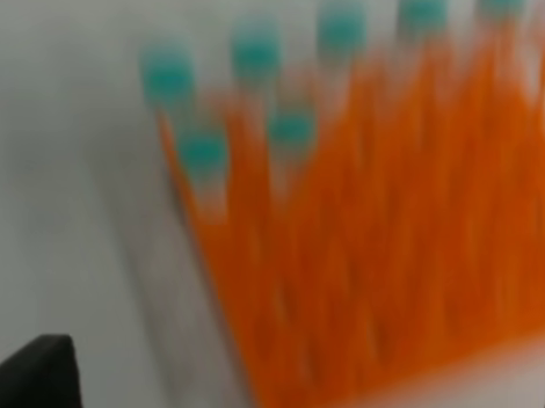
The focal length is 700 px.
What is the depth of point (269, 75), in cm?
42.2
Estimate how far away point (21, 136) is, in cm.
40.1
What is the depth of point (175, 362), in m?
0.338
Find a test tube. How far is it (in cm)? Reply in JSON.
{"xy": [203, 154], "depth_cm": 39.6}
